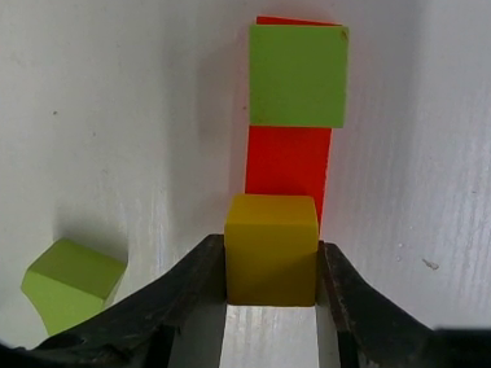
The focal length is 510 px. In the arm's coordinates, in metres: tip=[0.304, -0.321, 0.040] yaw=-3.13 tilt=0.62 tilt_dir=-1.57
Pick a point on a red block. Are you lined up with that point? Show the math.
Red block: pixel (289, 162)
Spot straight below the gripper: (270, 252)
Gap right in the image ~ 0.005 m
Gap up in the image ~ 0.024 m
Image right, in the arm's axes = (cos(yaw), sin(yaw)) = (cos(-3.13), sin(-3.13)) = (-1.000, -0.012)
Image up, in the arm's axes = (-sin(yaw), cos(yaw)) = (0.012, -1.000)
Move = gap right * image right + gap up * image up = 0.005 * (-1.000, -0.012) + 0.024 * (0.012, -1.000) = (-0.005, -0.024) m
New position = tip + move = (0.304, -0.321) + (-0.005, -0.024) = (0.299, -0.345) m
Distance to move = sqrt((-0.005)**2 + (-0.024)**2) = 0.025 m
Lined up (within 0.02 m)? 0.025 >= 0.02, so no
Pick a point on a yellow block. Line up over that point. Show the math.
Yellow block: pixel (271, 242)
Spot straight below the gripper: (270, 252)
Gap right in the image ~ 0.000 m
Gap up in the image ~ 0.008 m
Image right, in the arm's axes = (cos(yaw), sin(yaw)) = (cos(-3.13), sin(-3.13)) = (-1.000, -0.012)
Image up, in the arm's axes = (-sin(yaw), cos(yaw)) = (0.012, -1.000)
Move = gap right * image right + gap up * image up = 0.000 * (-1.000, -0.012) + 0.008 * (0.012, -1.000) = (0.000, -0.008) m
New position = tip + move = (0.304, -0.321) + (0.000, -0.008) = (0.304, -0.329) m
Distance to move = sqrt(0.000**2 + (-0.008)**2) = 0.008 m
Lined up to begin with (within 0.02 m)? 0.008 < 0.02, so yes
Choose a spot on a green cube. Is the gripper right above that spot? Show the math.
Green cube: pixel (298, 74)
Spot straight below the gripper: (270, 252)
Gap right in the image ~ 0.007 m
Gap up in the image ~ 0.051 m
Image right, in the arm's axes = (cos(yaw), sin(yaw)) = (cos(-3.13), sin(-3.13)) = (-1.000, -0.012)
Image up, in the arm's axes = (-sin(yaw), cos(yaw)) = (0.012, -1.000)
Move = gap right * image right + gap up * image up = 0.007 * (-1.000, -0.012) + 0.051 * (0.012, -1.000) = (-0.006, -0.051) m
New position = tip + move = (0.304, -0.321) + (-0.006, -0.051) = (0.298, -0.372) m
Distance to move = sqrt((-0.006)**2 + (-0.051)**2) = 0.051 m
Lined up (within 0.02 m)? 0.051 >= 0.02, so no
